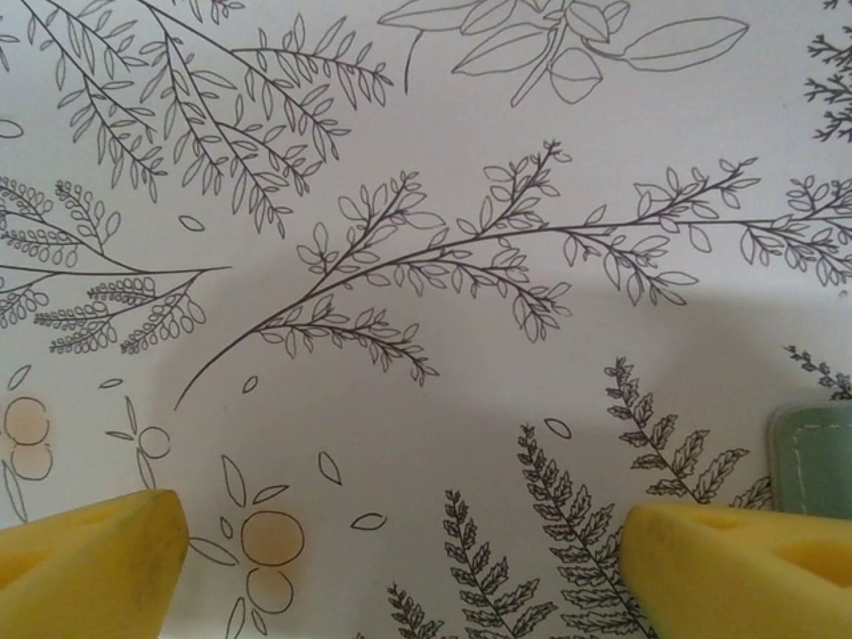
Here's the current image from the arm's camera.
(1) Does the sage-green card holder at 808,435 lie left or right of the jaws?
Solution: Right
